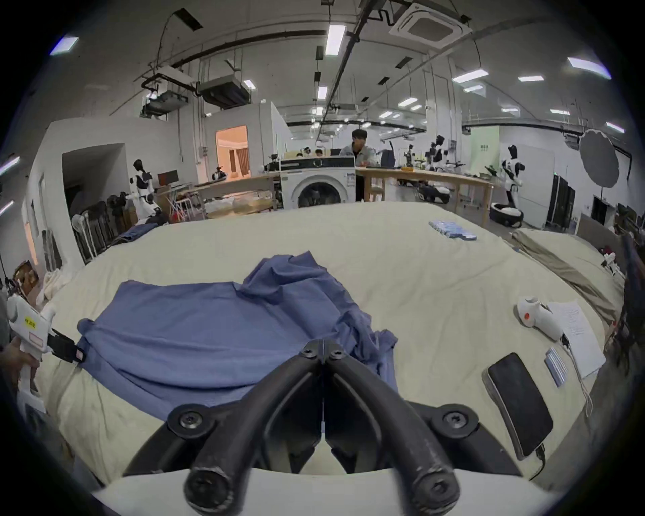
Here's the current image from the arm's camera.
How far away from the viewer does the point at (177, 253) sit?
Approx. 552 mm.
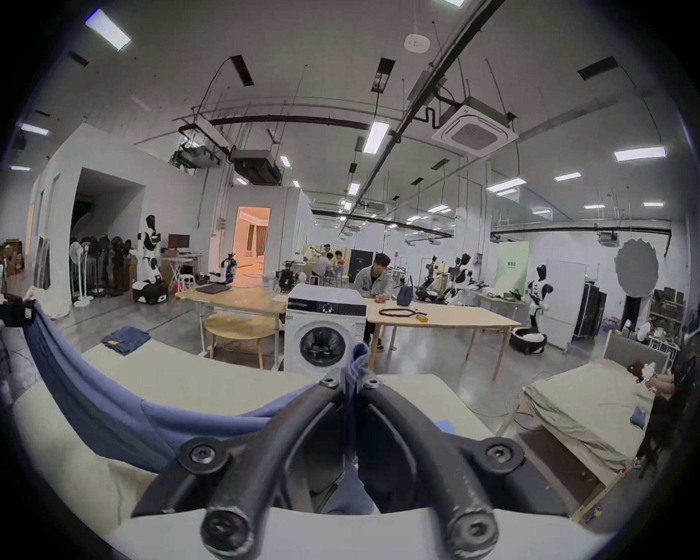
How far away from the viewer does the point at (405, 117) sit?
Approx. 2776 mm.
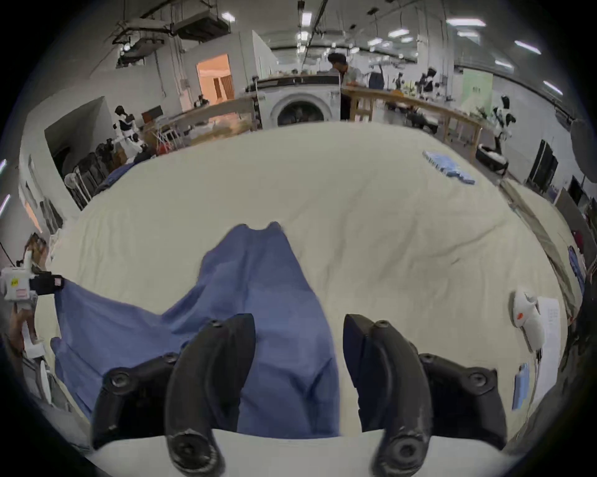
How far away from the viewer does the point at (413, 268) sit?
Approx. 206 mm.
